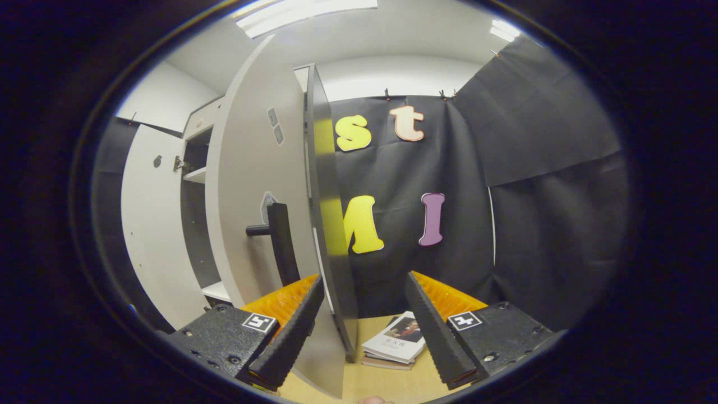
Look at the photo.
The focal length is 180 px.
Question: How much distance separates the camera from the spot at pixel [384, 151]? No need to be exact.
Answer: roughly 34 inches

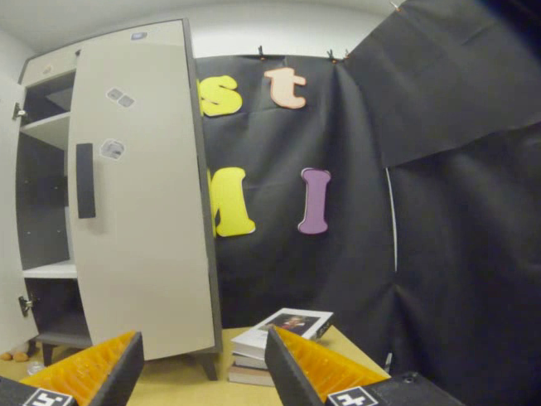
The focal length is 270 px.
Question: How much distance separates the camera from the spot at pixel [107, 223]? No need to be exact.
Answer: roughly 17 inches

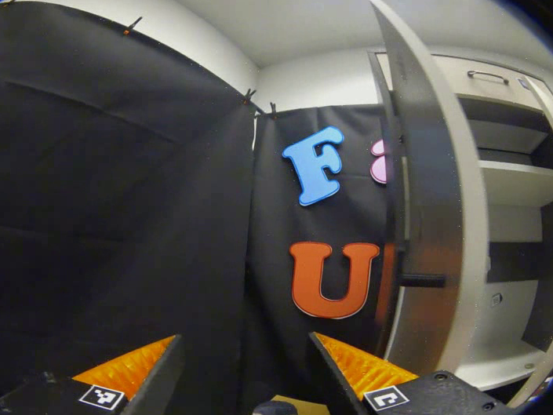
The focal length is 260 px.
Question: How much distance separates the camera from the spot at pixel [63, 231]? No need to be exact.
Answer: roughly 17 inches

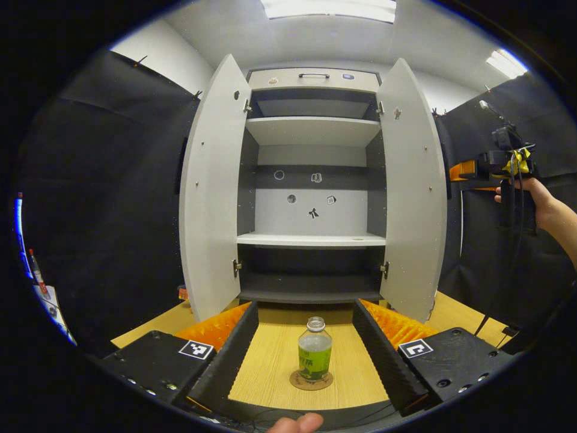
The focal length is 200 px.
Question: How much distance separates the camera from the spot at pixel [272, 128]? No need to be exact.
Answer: roughly 25 inches

